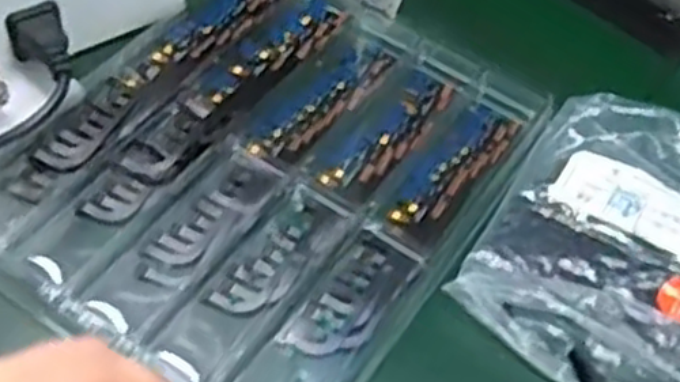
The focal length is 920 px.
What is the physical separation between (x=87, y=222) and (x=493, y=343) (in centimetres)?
20.5

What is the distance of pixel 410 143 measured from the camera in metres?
0.516

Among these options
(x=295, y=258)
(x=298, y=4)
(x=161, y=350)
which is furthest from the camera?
(x=298, y=4)

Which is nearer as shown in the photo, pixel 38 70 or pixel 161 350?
pixel 161 350

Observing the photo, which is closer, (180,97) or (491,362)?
(491,362)

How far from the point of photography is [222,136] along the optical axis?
0.494 m

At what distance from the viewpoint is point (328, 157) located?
501 millimetres

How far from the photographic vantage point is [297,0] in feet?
1.875

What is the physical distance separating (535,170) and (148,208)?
20.8 centimetres

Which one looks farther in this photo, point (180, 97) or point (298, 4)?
point (298, 4)

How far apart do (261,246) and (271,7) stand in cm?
17.5

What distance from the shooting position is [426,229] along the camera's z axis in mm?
475

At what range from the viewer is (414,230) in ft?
1.555

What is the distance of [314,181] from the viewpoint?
0.488m

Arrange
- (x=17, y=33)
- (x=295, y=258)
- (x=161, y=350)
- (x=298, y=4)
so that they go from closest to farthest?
(x=161, y=350), (x=295, y=258), (x=17, y=33), (x=298, y=4)

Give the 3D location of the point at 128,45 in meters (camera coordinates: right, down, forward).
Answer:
(-0.120, -0.083, 0.524)

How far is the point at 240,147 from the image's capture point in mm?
494

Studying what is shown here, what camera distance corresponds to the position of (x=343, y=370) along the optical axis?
420mm

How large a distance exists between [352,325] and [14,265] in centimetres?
16.0

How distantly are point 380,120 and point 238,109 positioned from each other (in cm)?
8.0

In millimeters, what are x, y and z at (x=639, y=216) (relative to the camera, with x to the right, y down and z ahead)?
(156, 13, 480)

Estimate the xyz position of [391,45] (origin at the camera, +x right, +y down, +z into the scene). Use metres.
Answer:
(0.031, -0.089, 0.560)

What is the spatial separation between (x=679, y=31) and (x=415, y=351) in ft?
0.985
